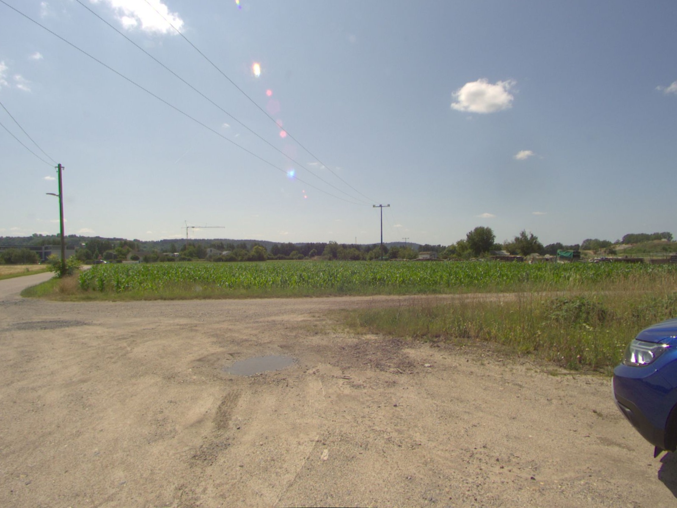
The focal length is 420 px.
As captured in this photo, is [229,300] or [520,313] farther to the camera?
[229,300]

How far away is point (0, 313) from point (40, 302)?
325 centimetres

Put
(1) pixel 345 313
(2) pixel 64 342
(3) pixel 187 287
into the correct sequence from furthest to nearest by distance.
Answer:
(3) pixel 187 287 > (1) pixel 345 313 > (2) pixel 64 342

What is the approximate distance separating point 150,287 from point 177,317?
820 cm

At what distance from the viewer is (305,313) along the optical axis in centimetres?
1157

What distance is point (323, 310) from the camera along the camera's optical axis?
11992 millimetres

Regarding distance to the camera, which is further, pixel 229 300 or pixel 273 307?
pixel 229 300

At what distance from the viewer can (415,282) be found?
59.4 feet

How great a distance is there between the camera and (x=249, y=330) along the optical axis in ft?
28.2

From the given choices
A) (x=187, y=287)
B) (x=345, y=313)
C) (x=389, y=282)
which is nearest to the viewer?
(x=345, y=313)

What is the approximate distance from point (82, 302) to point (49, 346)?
25.4ft

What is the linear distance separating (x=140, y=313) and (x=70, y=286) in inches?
329

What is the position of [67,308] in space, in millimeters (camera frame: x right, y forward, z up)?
(-8167, 12266, -1592)

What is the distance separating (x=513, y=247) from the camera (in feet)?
252

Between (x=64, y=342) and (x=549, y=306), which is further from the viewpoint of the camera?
(x=549, y=306)

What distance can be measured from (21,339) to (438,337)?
7.74m

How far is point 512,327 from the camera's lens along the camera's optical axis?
316 inches

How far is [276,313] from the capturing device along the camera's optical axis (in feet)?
37.7

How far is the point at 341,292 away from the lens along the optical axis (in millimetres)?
15832

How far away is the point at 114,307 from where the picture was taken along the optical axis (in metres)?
12.5

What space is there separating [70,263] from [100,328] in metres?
25.4

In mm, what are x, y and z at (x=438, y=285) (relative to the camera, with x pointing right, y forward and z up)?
(4796, 20114, -1463)

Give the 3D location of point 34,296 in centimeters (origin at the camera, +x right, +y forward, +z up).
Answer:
(-1174, 1565, -158)
